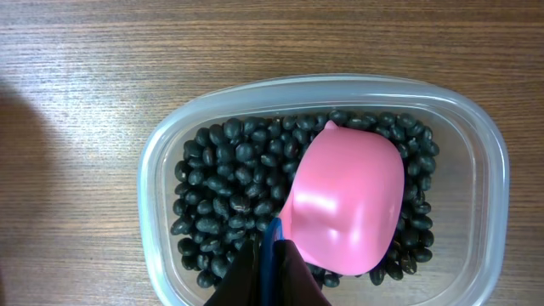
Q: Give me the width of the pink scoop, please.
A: ~2.1 inches
